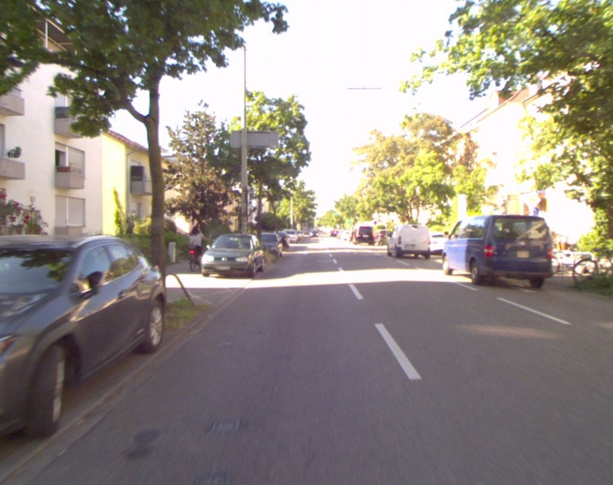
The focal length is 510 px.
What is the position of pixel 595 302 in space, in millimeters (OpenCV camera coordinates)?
(6405, 1322, 11139)

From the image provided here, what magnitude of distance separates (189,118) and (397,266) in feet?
78.5

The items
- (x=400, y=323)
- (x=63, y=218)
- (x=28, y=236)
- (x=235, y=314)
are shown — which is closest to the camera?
(x=400, y=323)

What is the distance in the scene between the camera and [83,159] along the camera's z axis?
98.8 feet

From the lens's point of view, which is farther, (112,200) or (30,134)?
(112,200)

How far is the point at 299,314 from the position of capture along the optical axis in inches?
394

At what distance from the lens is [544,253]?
12.3m

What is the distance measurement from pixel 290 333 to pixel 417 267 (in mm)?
12479

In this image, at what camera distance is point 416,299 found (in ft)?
35.9

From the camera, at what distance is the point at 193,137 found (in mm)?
37702

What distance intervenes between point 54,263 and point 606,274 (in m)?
12.3

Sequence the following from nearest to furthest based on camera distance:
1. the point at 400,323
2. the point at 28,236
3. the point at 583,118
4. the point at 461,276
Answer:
the point at 400,323
the point at 583,118
the point at 461,276
the point at 28,236

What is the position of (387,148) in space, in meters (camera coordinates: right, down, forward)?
(8.99, -10.26, 55.23)

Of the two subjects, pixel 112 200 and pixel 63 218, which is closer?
pixel 63 218

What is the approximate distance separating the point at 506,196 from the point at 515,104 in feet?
27.4

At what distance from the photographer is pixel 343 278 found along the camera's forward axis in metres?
16.4

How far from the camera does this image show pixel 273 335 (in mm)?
8155

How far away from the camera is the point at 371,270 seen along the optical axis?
731 inches

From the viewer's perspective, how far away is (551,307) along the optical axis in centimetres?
1028

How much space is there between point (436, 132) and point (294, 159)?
1595 inches

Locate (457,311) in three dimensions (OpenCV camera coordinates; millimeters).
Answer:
(2826, 1270, 9483)

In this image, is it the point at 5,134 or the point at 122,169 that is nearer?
the point at 5,134

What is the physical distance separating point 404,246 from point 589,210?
464 inches
